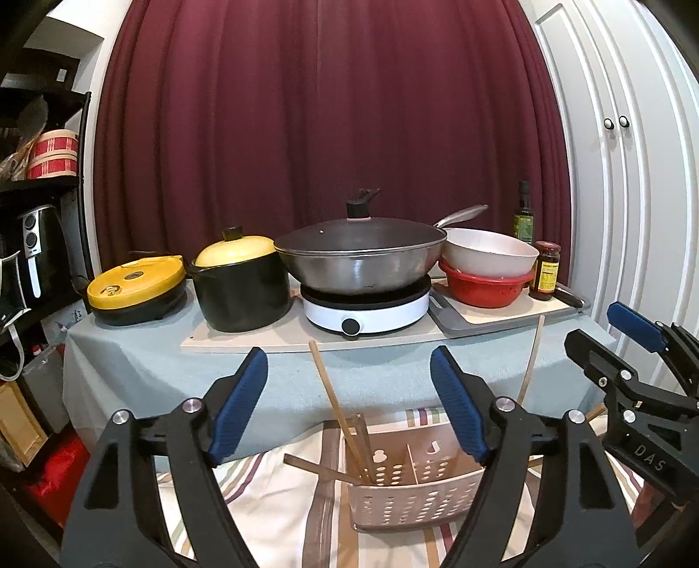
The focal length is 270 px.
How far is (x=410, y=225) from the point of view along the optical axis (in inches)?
19.80

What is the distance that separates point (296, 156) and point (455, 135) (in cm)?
53.8

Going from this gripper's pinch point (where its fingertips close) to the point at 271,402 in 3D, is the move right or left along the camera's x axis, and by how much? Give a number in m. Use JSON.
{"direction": "left", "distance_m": 0.127}

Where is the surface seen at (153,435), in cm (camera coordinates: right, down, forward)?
(-6.9, 5.4, 6.4)

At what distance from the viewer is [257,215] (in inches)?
33.49

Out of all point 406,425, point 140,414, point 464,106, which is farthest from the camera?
point 464,106

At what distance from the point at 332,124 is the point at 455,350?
717 millimetres

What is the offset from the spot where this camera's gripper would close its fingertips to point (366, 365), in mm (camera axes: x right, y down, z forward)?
(28, 102, 297)

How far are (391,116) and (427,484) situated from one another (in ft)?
2.987

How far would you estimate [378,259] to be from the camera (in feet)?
1.274

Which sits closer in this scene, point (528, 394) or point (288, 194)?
point (528, 394)

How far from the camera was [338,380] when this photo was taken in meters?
0.413

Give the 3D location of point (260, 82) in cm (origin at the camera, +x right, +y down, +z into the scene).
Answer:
(-30.0, -67.4, 68.6)

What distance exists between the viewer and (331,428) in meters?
0.395

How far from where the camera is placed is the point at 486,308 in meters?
0.505

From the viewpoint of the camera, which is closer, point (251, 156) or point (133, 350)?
point (133, 350)

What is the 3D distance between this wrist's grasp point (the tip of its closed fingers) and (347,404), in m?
0.305

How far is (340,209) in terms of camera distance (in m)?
0.829

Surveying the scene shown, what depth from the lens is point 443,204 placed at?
2.772 ft

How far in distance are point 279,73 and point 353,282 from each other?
797 mm

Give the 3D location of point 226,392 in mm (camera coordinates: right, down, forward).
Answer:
(-46, 41, 87)

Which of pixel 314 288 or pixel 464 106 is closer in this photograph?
pixel 314 288

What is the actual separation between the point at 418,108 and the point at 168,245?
1.017 meters

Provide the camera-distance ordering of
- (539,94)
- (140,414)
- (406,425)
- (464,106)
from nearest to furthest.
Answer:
(406,425)
(140,414)
(539,94)
(464,106)

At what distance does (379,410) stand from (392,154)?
73.4 centimetres

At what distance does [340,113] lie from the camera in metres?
0.718

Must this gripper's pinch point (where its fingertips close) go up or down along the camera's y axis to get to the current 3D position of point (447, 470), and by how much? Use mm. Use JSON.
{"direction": "down", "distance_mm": 188}
